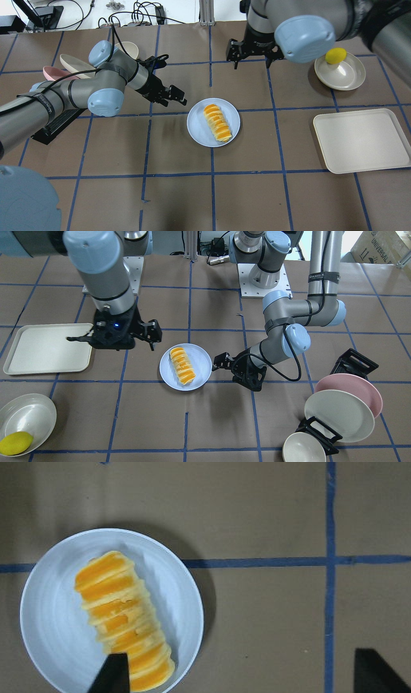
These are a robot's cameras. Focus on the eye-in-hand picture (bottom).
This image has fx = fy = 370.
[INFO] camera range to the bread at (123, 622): 379 millimeters.
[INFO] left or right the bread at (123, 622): Left.
